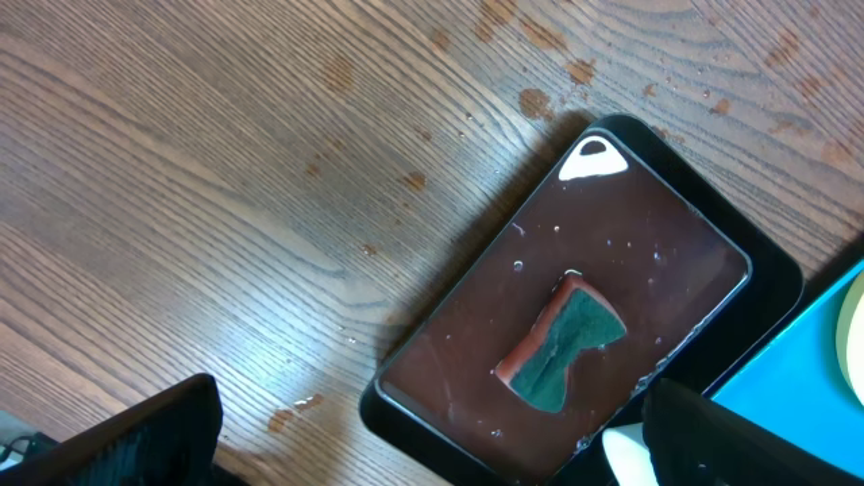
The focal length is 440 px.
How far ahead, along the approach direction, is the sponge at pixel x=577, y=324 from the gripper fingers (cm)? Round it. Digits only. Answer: 18
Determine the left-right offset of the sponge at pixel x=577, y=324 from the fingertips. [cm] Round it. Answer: 10 right
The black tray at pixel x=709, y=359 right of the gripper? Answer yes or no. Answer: yes
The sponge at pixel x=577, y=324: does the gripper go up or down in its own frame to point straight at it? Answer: down
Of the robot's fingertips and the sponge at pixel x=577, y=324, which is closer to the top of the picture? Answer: the sponge at pixel x=577, y=324
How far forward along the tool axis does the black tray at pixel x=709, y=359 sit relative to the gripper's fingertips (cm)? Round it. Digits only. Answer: 17
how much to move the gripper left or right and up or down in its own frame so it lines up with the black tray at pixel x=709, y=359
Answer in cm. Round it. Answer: 20 right, 14 down
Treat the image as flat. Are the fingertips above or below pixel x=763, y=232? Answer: below
